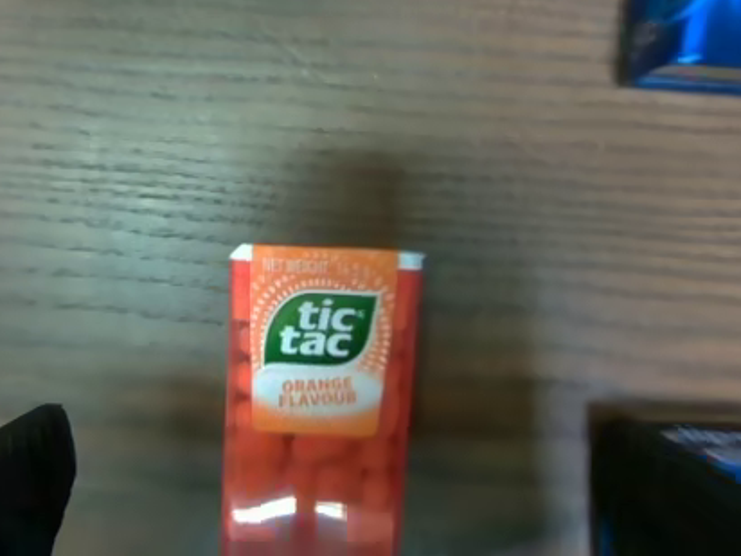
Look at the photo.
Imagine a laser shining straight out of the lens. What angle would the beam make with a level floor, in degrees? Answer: Roughly 80°
